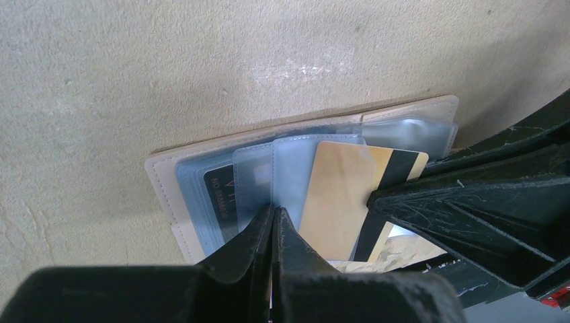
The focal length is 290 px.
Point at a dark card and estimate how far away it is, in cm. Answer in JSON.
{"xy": [218, 192], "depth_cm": 14.2}
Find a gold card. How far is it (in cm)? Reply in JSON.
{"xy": [336, 195], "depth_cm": 15.3}
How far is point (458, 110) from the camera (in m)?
0.165
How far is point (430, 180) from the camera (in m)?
0.138
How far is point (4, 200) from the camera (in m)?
0.117
